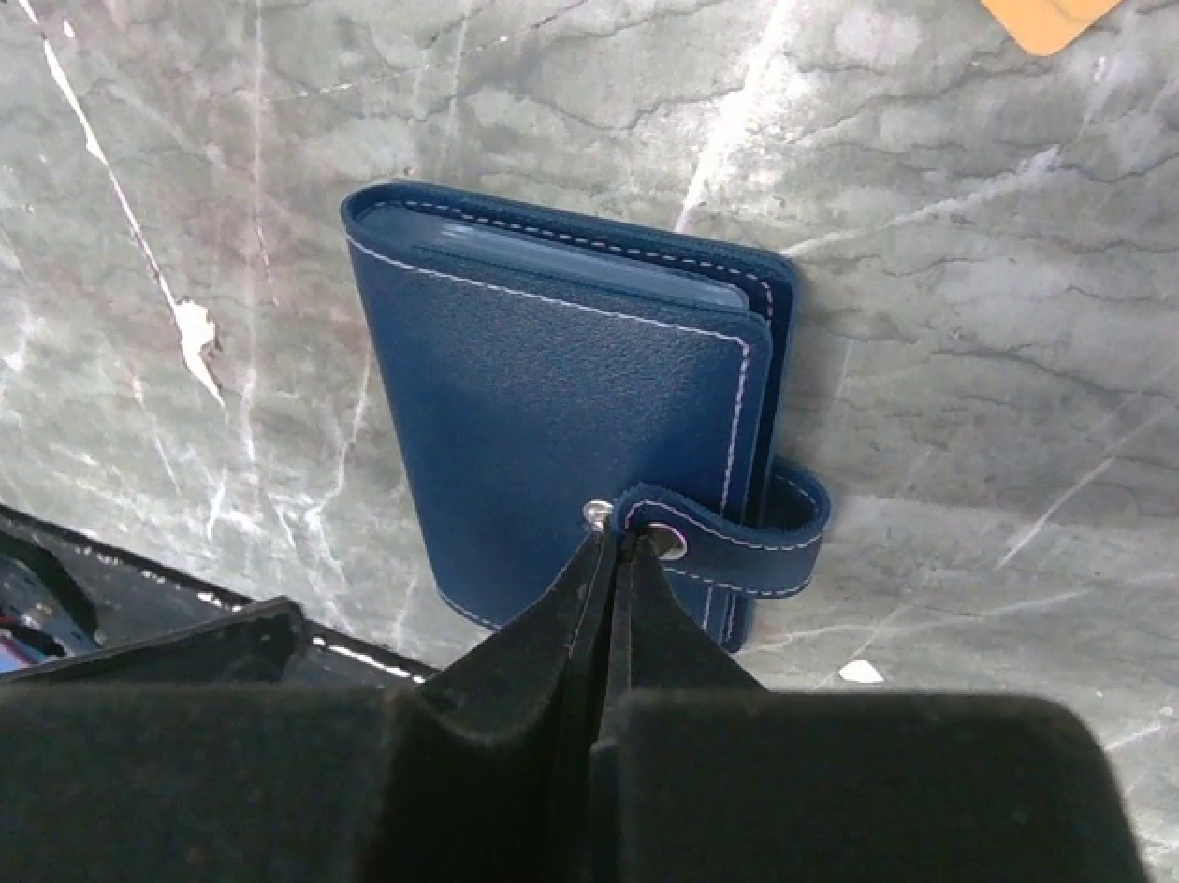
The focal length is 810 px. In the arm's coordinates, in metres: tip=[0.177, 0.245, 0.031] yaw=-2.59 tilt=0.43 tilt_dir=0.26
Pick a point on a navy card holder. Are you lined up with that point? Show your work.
Navy card holder: at (579, 363)
Where the gripper would land: (667, 468)
Error right in the image ≈ -0.008 m
Error up in the image ≈ 0.037 m
Image right, in the arm's axes = (cos(yaw), sin(yaw)) = (cos(-2.59), sin(-2.59)) = (-0.852, -0.524)
Image up, in the arm's axes = (-sin(yaw), cos(yaw)) = (0.524, -0.852)
Move = error right · image right + error up · image up = -0.008 · (-0.852, -0.524) + 0.037 · (0.524, -0.852) = (0.026, -0.027) m
Goal = tip + move = (0.177, 0.245) + (0.026, -0.027) = (0.203, 0.218) m
Length of the move = √(0.026² + (-0.027)²) = 0.037 m
Lined up (within 0.02 m)? 0.037 ≥ 0.02, so no
